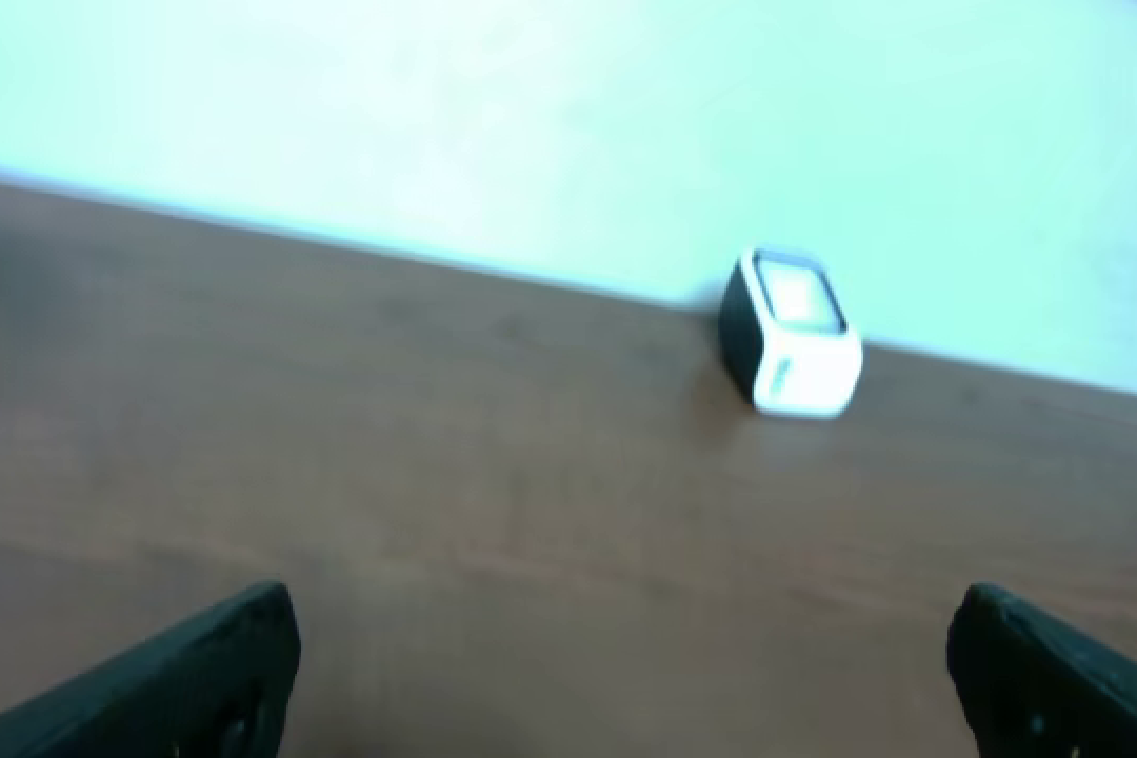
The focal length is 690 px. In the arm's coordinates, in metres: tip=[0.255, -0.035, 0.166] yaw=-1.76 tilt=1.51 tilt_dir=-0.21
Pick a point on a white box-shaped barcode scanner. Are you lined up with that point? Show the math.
White box-shaped barcode scanner: at (788, 335)
Spot straight below the gripper: below the picture
Offset right in the picture ≈ 0.154 m
Offset up in the picture ≈ 0.377 m
Picture right, in the arm's axes = (cos(yaw), sin(yaw)) = (cos(-1.76), sin(-1.76)) = (-0.188, -0.982)
Picture up, in the arm's axes = (-sin(yaw), cos(yaw)) = (0.982, -0.188)
Move = offset right · picture right + offset up · picture up = 0.154 · (-0.188, -0.982) + 0.377 · (0.982, -0.188) = (0.341, -0.222) m
Goal = tip + move = (0.255, -0.035) + (0.341, -0.222) = (0.596, -0.257) m
Length of the move = √(0.341² + (-0.222)²) = 0.407 m
Lined up (within 0.02 m)? 0.407 ≥ 0.02, so no
